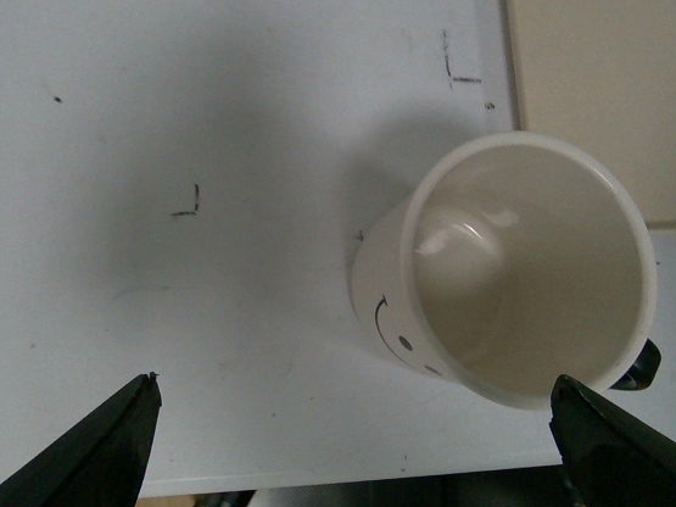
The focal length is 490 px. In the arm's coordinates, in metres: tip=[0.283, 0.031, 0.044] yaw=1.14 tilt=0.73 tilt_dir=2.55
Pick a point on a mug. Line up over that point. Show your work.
Mug: at (510, 268)
Where the gripper would land: (277, 365)
Gap right in the picture ≈ 0.114 m
Gap up in the picture ≈ 0.049 m
Picture right, in the arm's axes = (cos(yaw), sin(yaw)) = (cos(1.14), sin(1.14)) = (0.418, 0.909)
Picture up, in the arm's axes = (-sin(yaw), cos(yaw)) = (-0.909, 0.418)
Move = gap right × picture right + gap up × picture up = 0.114 × (0.418, 0.909) + 0.049 × (-0.909, 0.418) = (0.003, 0.124) m
New position = tip + move = (0.283, 0.031) + (0.003, 0.124) = (0.286, 0.155) m
Length of the move = √(0.003² + 0.124²) = 0.124 m
Lined up before the move (within 0.02 m)? 0.124 ≥ 0.02, so no
